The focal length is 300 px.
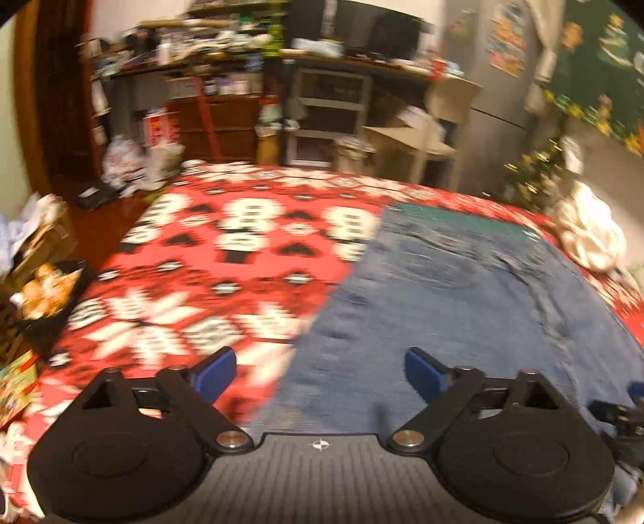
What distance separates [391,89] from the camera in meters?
1.495

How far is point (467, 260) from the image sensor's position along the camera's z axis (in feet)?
1.036

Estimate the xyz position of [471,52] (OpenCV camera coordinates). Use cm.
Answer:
(81.8, -123.7, 111.7)

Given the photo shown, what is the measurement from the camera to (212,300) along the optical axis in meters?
0.247

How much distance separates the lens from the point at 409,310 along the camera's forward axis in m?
0.253

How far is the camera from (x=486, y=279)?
294mm

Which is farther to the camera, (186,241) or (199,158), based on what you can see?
(199,158)

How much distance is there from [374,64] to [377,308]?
1.677 meters

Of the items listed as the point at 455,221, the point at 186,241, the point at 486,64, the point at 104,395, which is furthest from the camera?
the point at 486,64

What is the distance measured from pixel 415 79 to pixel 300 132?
785mm

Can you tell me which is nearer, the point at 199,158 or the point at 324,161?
the point at 199,158

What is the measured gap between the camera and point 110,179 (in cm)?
144.7

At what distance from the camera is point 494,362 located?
0.218m

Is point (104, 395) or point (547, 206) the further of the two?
point (547, 206)

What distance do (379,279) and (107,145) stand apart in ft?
6.556

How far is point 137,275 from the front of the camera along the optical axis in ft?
0.835

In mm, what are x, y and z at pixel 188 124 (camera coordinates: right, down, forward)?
(-772, -903, 1442)

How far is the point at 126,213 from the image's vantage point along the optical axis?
1.259 meters

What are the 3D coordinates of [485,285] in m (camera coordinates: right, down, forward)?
(0.176, 0.006, 0.287)

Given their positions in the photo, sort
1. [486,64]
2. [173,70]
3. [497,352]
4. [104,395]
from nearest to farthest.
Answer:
[104,395]
[497,352]
[486,64]
[173,70]

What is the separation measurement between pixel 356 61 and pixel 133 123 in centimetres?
160.7

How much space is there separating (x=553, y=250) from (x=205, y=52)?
1.745 metres

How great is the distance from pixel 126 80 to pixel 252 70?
3.545 feet
